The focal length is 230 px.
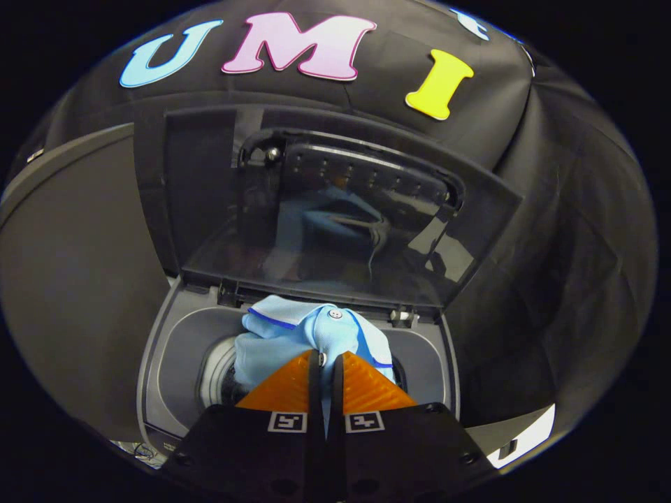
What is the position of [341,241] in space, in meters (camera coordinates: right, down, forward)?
(0.006, -0.012, 0.231)

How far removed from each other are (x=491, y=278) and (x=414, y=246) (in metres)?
0.653

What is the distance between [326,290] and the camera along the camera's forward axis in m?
0.271

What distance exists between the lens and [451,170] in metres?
0.183

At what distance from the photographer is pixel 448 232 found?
9.11 inches

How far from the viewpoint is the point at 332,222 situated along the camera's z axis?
0.218 meters

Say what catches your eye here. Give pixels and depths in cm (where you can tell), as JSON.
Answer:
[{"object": "light blue garment", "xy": [289, 339]}, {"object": "dark grey curved panel", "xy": [73, 279]}, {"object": "top-loading washing machine", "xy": [170, 363], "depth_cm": 17.3}]

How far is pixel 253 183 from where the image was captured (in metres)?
0.187

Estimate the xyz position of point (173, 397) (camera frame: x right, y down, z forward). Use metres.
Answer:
(-0.179, 0.183, 0.151)

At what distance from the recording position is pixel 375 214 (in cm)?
21.5

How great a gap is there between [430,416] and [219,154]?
245 mm

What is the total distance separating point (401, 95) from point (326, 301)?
0.653 m

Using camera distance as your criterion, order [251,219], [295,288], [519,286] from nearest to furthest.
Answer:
1. [251,219]
2. [295,288]
3. [519,286]

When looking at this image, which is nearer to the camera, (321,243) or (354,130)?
(354,130)

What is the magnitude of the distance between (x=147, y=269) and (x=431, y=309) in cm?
38.9

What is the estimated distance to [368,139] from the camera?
168mm

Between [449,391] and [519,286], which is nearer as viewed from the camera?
[449,391]

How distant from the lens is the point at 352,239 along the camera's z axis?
0.758 ft
